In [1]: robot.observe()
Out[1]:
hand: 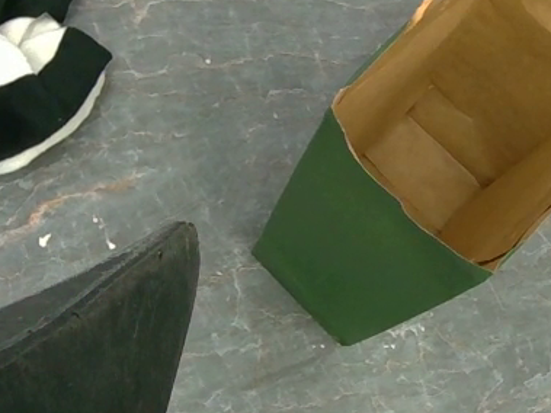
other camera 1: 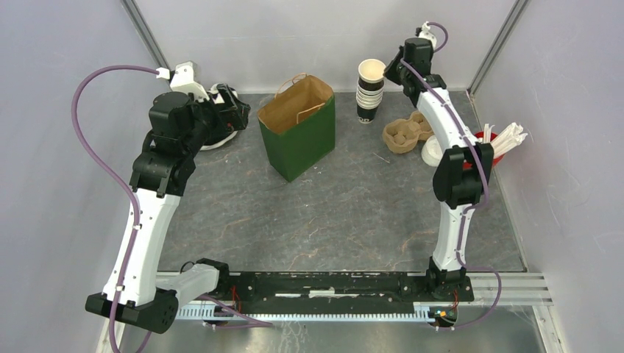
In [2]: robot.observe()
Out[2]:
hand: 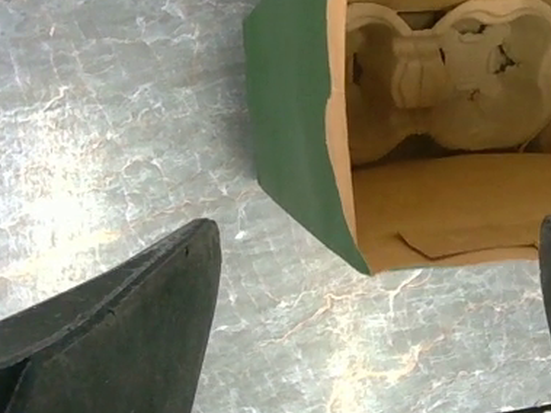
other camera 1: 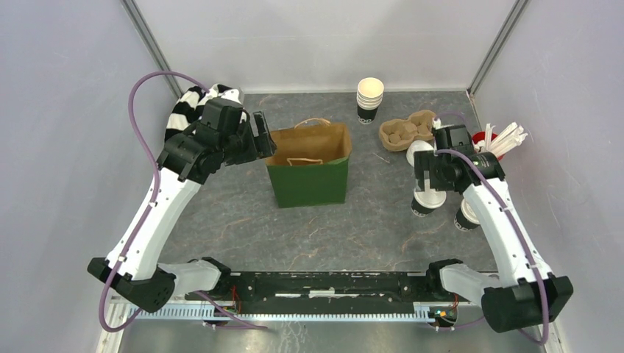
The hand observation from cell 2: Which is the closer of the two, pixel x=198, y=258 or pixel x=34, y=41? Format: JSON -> {"value": "pixel x=198, y=258"}
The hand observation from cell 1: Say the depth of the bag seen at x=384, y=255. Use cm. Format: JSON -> {"value_cm": 33.5}
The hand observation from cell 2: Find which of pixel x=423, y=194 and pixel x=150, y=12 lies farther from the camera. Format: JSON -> {"value": "pixel x=150, y=12"}
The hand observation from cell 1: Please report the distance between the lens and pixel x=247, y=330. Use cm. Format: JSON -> {"value_cm": 51.8}
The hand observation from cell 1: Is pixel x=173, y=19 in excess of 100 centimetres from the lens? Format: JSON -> {"value": false}
